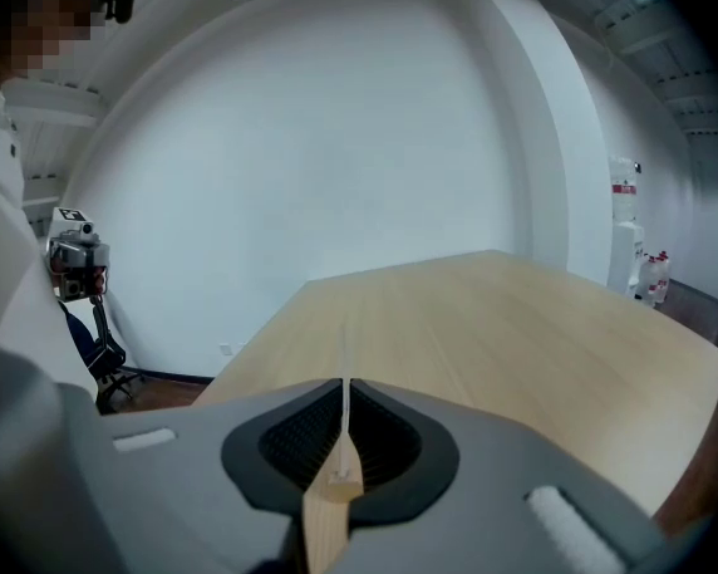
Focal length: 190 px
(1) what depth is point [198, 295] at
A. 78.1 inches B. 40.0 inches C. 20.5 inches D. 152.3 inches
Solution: B
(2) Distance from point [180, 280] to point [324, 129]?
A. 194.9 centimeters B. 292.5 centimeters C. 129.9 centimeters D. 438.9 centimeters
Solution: C
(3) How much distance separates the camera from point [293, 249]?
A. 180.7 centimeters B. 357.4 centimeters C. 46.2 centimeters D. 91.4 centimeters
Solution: D
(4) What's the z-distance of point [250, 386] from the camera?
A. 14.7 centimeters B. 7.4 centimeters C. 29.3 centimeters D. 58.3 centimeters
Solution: C
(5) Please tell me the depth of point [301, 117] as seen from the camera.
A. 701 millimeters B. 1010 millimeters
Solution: A
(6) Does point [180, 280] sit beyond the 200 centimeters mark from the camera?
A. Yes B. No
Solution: B
